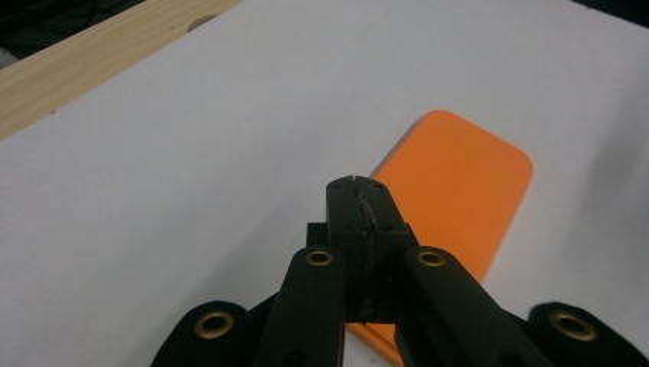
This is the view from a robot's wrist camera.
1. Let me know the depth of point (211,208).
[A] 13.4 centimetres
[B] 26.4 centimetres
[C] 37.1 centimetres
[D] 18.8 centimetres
[D]
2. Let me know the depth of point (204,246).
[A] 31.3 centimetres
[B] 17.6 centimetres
[B]
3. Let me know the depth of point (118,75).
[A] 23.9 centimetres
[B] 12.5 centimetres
[A]
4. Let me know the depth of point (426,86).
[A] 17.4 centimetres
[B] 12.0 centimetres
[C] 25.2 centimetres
[C]
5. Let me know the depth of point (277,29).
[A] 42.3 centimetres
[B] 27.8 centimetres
[B]
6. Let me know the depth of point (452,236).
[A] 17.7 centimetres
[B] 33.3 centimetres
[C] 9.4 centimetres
[A]
